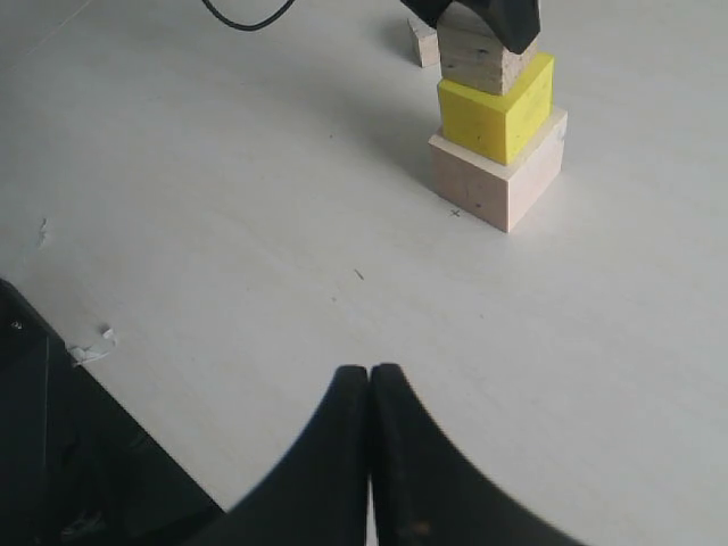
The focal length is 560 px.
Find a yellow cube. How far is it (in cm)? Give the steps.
Location: (494, 125)
Edges: (443, 130), (551, 100)
Span in pixels = sqrt((551 - 443)^2 + (130 - 100)^2) = 112 px
True span: about 8.4 cm
Distance from the camera = focal length * true span / span in pixels = 560 * 8.4 / 112 = 42.0 cm
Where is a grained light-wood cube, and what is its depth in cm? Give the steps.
Location: (494, 192)
Edges: (436, 190), (561, 163)
Span in pixels = sqrt((561 - 436)^2 + (190 - 163)^2) = 128 px
True span: about 11.1 cm
Distance from the camera = focal length * true span / span in pixels = 560 * 11.1 / 128 = 48.6 cm
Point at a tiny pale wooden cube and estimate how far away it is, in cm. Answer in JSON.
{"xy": [425, 48], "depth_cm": 60.1}
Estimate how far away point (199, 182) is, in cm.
60.6
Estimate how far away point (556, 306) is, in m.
0.455
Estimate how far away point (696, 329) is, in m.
0.424
